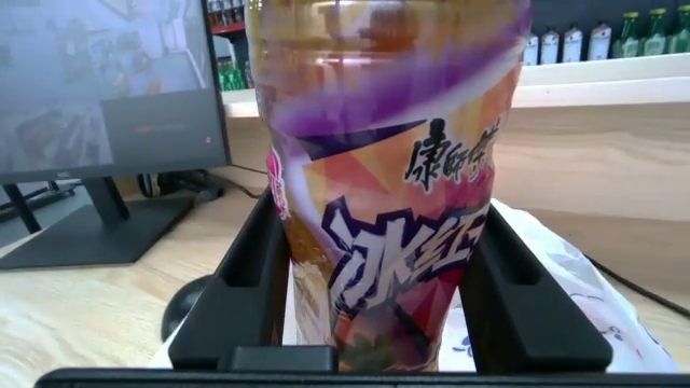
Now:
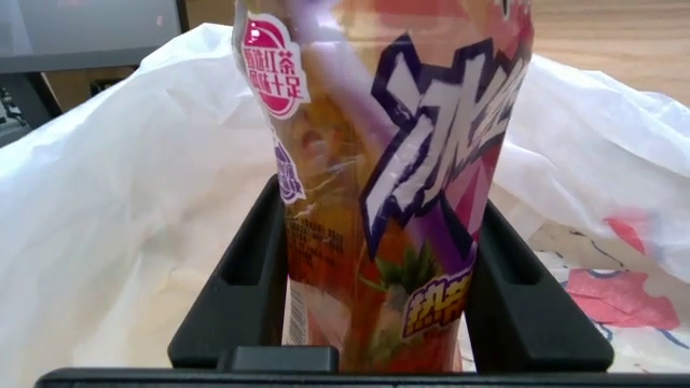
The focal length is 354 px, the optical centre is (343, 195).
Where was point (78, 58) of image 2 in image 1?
[151, 169]
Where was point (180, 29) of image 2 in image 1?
[226, 148]
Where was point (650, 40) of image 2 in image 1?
[547, 153]
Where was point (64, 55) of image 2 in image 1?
[141, 167]
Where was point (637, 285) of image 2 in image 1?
hidden
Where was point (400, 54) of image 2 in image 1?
moved
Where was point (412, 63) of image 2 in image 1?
moved
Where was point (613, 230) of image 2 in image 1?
hidden
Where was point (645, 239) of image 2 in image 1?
hidden
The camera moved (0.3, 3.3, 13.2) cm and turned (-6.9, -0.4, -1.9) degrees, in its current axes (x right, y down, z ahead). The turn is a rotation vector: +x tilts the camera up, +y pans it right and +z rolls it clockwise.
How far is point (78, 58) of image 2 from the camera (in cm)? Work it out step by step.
Same point in image 1: (151, 169)
Lens distortion: small
Without the rotation = (151, 169) rotated by (6.9, 0.4, 1.9) degrees = (153, 119)
Shift in x = 153 − 78 = 75 px
Pixels from centre = 153 − 343 = -190 px
Depth = (focal length × move right − pixels from centre × move ahead) / shift = (354 × 0.3 − (-190) × 13.2) / 75 = (106.2 − (-2508)) / 75 = 2614.2 / 75 = 34.9 cm
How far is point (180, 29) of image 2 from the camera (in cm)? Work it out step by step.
Same point in image 1: (226, 148)
Lens distortion: small
Without the rotation = (226, 148) rotated by (6.9, 0.4, 1.9) degrees = (228, 100)
Shift in y = 100 − 29 = 71 px
Pixels from centre = 100 − 195 = -95 px
Depth = (focal length × move down − pixels from centre × move ahead) / shift = (354 × 3.3 − (-95) × 13.2) / 71 = (1168.2 − (-1254)) / 71 = 2422.2 / 71 = 34.1 cm
